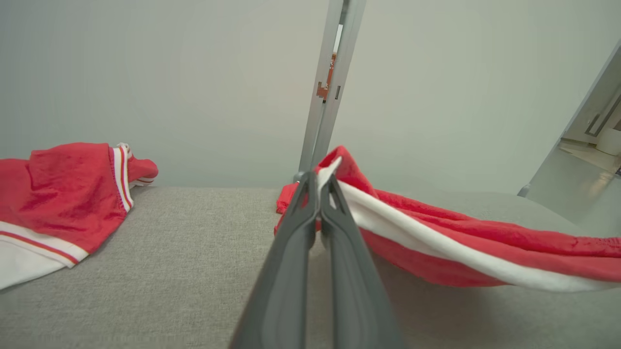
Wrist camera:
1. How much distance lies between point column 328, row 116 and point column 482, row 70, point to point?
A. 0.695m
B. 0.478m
B
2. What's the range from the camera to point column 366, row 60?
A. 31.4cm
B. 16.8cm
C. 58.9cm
C
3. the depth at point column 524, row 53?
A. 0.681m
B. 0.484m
A
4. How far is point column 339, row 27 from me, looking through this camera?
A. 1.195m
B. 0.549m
B
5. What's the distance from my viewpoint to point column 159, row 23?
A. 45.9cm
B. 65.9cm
A
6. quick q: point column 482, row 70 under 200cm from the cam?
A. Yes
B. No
A
